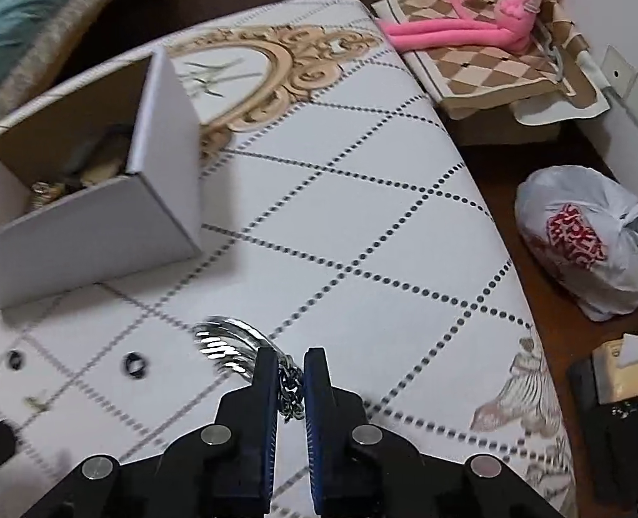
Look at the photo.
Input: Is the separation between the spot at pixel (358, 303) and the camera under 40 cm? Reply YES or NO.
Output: YES
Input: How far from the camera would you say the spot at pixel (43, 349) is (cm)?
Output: The camera is 19.2 cm from the spot at pixel (43, 349).
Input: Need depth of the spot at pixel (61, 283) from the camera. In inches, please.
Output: About 7.9 in from the camera.
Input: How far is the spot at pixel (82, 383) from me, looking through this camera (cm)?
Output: 17.7 cm, roughly.
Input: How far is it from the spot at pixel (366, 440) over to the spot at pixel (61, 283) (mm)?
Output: Estimated: 214 mm.
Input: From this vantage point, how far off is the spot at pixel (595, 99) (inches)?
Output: Around 20.6 in.
